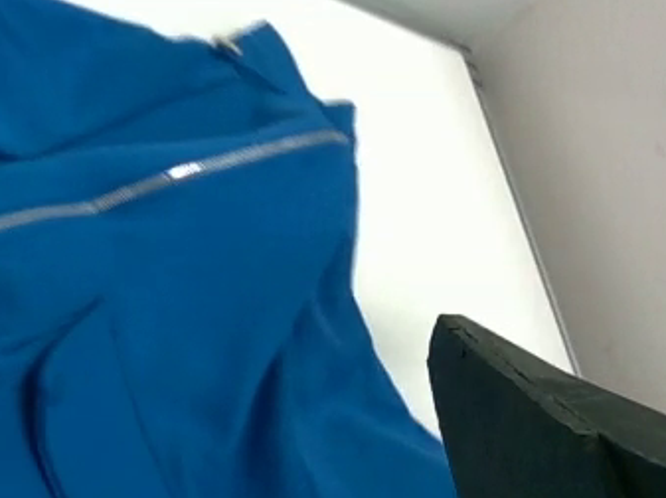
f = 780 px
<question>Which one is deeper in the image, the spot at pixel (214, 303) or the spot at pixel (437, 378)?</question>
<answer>spot at pixel (214, 303)</answer>
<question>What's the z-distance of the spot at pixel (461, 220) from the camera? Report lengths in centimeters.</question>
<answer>80.3</answer>
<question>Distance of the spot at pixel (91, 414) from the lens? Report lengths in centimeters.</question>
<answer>41.2</answer>
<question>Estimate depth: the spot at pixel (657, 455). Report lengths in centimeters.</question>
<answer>8.2</answer>
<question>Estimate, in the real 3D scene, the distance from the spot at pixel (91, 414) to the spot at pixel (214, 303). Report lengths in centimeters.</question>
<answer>11.2</answer>
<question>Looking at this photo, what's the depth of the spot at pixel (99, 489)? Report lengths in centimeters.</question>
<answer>39.9</answer>
